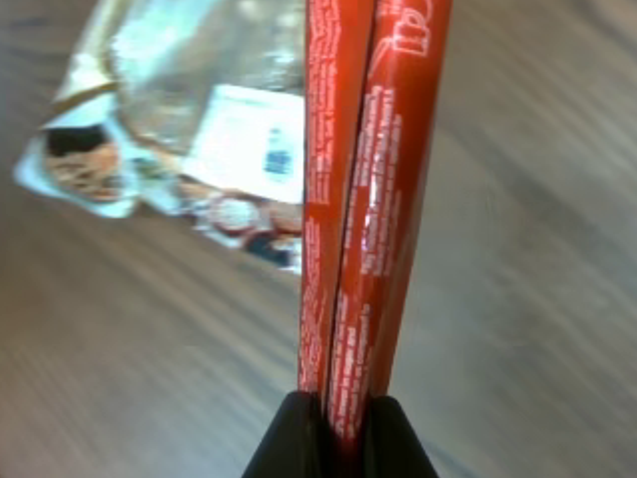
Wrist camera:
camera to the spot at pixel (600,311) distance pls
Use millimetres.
231 mm or so.

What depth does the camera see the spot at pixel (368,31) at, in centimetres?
Its depth is about 8.4 cm.

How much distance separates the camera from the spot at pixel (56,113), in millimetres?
It's about 287 mm away.

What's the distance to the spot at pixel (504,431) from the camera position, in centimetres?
Estimated at 24.4 cm.

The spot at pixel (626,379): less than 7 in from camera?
no

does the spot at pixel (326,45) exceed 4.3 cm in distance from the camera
yes

